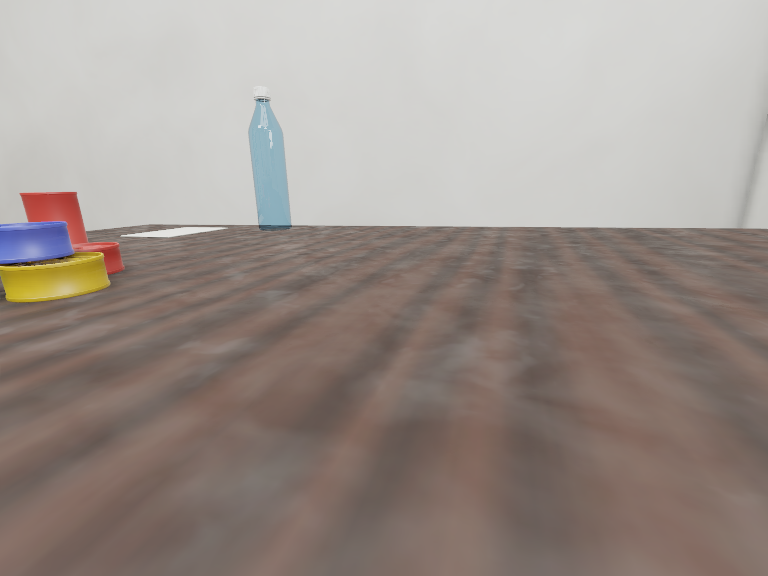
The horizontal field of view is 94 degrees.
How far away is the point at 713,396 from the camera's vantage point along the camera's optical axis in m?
0.142

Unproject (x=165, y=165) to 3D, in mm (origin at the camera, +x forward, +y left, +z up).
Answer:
(1353, 825, 463)

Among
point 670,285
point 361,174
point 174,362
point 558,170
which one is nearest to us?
point 174,362

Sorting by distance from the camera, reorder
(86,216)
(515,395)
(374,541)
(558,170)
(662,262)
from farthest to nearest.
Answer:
1. (86,216)
2. (558,170)
3. (662,262)
4. (515,395)
5. (374,541)

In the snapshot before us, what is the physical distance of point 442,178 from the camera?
1.062m

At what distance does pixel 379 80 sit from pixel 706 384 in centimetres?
111.2

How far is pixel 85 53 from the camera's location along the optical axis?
4.370 ft

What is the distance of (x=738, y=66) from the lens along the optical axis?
0.806m

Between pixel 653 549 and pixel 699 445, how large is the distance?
52 mm

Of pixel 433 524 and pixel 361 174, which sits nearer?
pixel 433 524

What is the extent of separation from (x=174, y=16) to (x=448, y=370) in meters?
1.562

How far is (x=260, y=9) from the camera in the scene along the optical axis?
109.5 cm

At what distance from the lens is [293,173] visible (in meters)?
1.203

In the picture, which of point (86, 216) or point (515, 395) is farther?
point (86, 216)

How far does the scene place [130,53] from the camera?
4.179ft

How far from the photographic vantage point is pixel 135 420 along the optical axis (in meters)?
0.136

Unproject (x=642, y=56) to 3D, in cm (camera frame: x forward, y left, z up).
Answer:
(85.2, -61.5, 55.0)

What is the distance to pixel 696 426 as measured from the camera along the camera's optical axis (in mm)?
125

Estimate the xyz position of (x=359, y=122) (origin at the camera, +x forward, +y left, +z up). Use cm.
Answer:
(109.3, 7.5, 50.5)

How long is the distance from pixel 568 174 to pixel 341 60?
0.730m

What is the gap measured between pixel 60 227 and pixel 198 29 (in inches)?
47.24

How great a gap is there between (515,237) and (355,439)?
54.5cm
